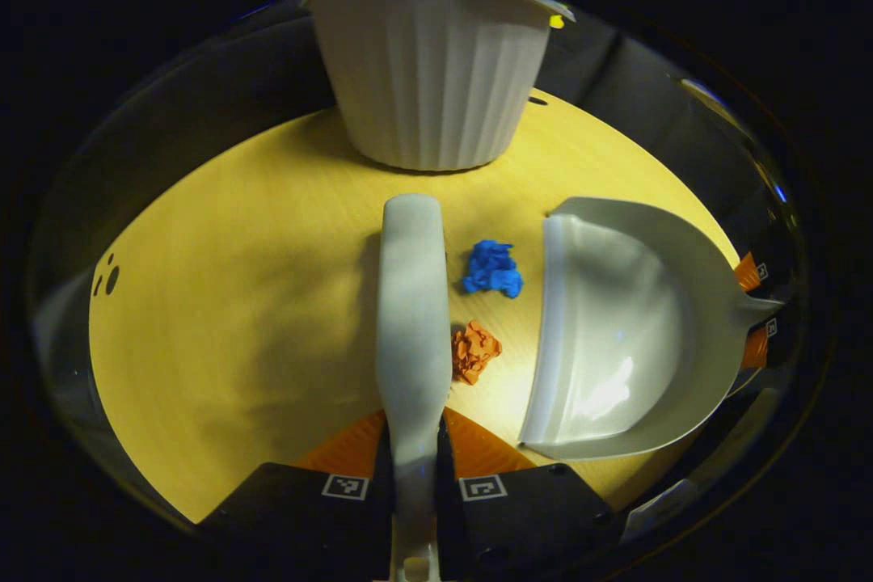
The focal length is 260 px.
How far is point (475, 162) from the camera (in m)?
0.199
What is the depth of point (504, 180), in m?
0.205
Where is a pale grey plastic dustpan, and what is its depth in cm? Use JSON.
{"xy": [621, 331], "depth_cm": 15.0}
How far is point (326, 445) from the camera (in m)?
0.095
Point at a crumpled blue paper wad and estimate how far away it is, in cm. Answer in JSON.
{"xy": [492, 269], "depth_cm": 16.0}
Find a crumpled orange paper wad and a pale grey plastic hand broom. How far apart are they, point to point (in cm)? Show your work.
Crumpled orange paper wad: pixel (474, 352), depth: about 14.3 cm
Pale grey plastic hand broom: pixel (412, 307), depth: about 12.1 cm
Gap in the image plane: about 4.7 cm
Depth gap = 14.3 - 12.1 = 2.2 cm
Distance = sqrt(gap in the image plane^2 + depth gap^2) = sqrt(4.7^2 + 2.2^2) = 5.2 cm
